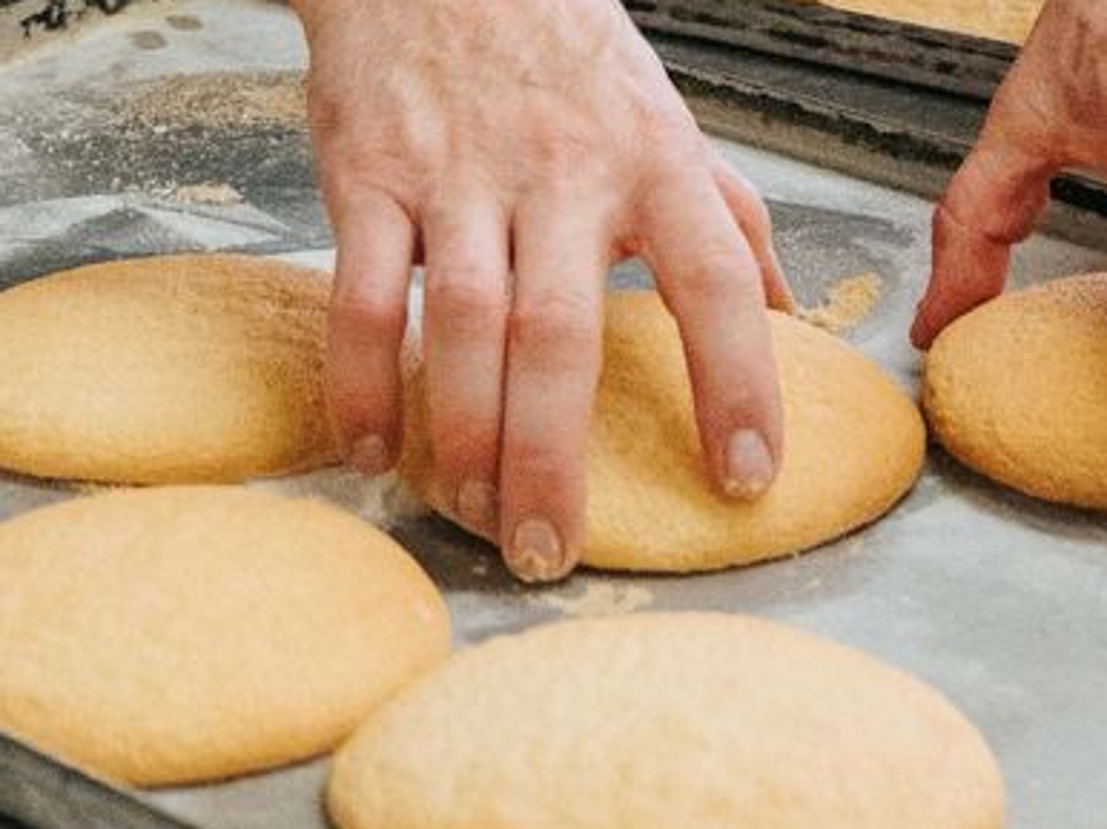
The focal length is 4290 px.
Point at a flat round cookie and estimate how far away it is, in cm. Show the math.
Location: (669, 793)
Endpoints: (325, 793), (1002, 798)
Size in pixels = sqrt((1002 - 325)^2 + (798 - 793)^2) = 677 px
True size: about 13.5 cm
Depth = focal length * true size / size in pixels = 4290 * 13.5 / 677 = 85.5 cm
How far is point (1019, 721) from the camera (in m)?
0.91
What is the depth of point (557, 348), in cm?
93.1
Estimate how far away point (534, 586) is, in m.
0.97
